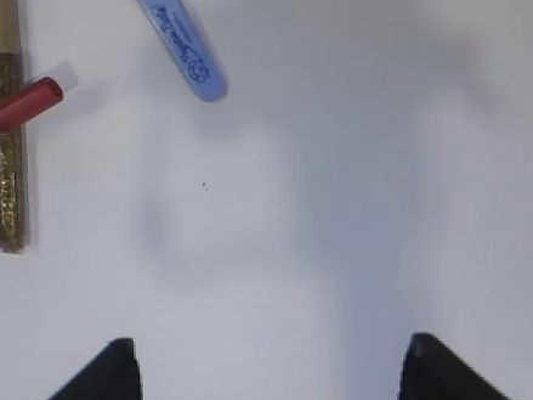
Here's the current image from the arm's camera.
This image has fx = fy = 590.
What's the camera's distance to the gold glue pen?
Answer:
The camera is separated from the gold glue pen by 28.7 cm.
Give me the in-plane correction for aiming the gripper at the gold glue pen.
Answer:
In the plane perpendicular to the gripper's axis, the tool must move to align with the gold glue pen by 12.3 cm left and 3.4 cm up.
